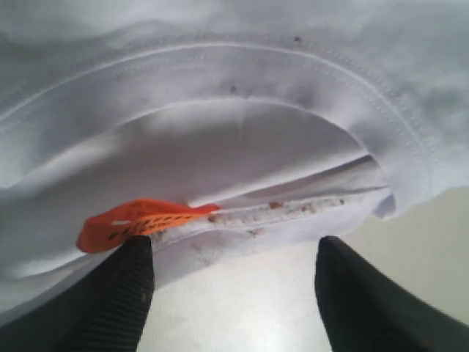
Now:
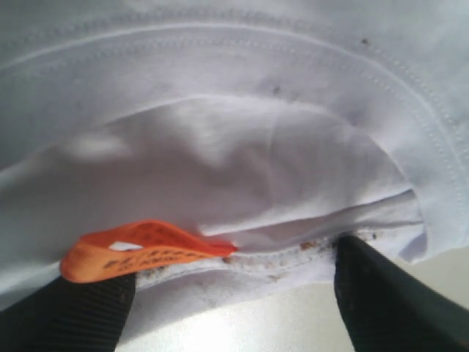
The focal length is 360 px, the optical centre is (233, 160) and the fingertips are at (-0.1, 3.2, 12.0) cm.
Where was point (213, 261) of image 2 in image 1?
[201, 222]
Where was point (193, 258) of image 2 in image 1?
[182, 220]
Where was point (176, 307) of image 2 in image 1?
[177, 268]
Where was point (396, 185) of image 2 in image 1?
[353, 152]
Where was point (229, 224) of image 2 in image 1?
[210, 194]
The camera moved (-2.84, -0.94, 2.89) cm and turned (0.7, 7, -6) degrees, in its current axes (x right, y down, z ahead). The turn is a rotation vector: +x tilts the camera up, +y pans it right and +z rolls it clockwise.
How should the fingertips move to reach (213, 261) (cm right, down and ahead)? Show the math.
In image 1: (201, 222)
Lens distortion: small
Corrected for the turn = (201, 222) rotated by (-0.7, -7, 6) degrees = (149, 222)
Disparity in x = 149 - 213 = -64 px
Pixels from centre = 149 - 233 = -84 px
Depth = (focal length * move right - pixels from centre * move ahead) / disparity = (360 * (-2.84) - (-84) * 2.89) / (-64) = (-1022.4 - (-242.76)) / (-64) = -779.64 / (-64) = 12.2 cm
Right of the camera = (x - centre x) * depth / focal length = (213 - 233) * 12.2 / 360 = -0.7 cm
Down from the camera = (y - centre y) * depth / focal length = (261 - 160) * 12.2 / 360 = 3.4 cm
Offset = (right, down, depth) - fingertips = (-0.7, 3.4, 12.2) - (-0.1, 3.2, 12.0) = (-0.6, 0.2, 0.2) cm
Is that point where the fingertips would close? yes
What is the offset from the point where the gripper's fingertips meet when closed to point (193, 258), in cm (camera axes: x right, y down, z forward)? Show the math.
In image 1: (182, 220)
Lens distortion: small
Corrected for the turn = (182, 220) rotated by (-0.7, -7, 6) degrees = (130, 218)
Disparity in x = 130 - 193 = -63 px
Pixels from centre = 130 - 233 = -103 px
Depth = (focal length * move right - pixels from centre * move ahead) / disparity = (360 * (-2.84) - (-103) * 2.89) / (-63) = (-1022.4 - (-297.67)) / (-63) = -724.73 / (-63) = 11.5 cm
Right of the camera = (x - centre x) * depth / focal length = (193 - 233) * 11.5 / 360 = -1.3 cm
Down from the camera = (y - centre y) * depth / focal length = (258 - 160) * 11.5 / 360 = 3.1 cm
Offset = (right, down, depth) - fingertips = (-1.3, 3.1, 11.5) - (-0.1, 3.2, 12.0) = (-1.2, -0.1, -0.5) cm
Is that point where the fingertips would close? yes
